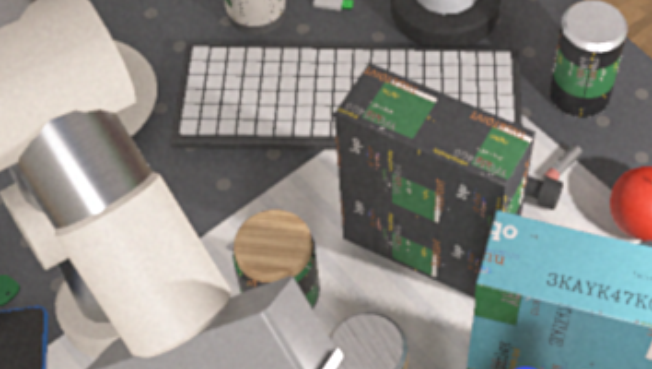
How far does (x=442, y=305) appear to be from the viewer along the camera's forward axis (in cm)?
107.6

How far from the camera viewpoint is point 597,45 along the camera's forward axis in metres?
1.082

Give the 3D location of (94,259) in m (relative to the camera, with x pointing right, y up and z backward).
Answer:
(-0.108, -0.035, -0.567)

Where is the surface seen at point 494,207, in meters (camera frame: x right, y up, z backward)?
(0.138, -0.019, -0.931)

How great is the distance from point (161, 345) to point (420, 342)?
512 millimetres

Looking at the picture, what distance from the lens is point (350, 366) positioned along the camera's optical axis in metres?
0.917

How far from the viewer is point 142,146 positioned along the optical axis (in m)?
1.193

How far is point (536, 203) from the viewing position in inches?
43.86

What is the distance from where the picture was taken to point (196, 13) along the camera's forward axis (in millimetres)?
1287

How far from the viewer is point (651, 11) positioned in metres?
2.234

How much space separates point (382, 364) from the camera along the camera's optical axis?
3.006 feet
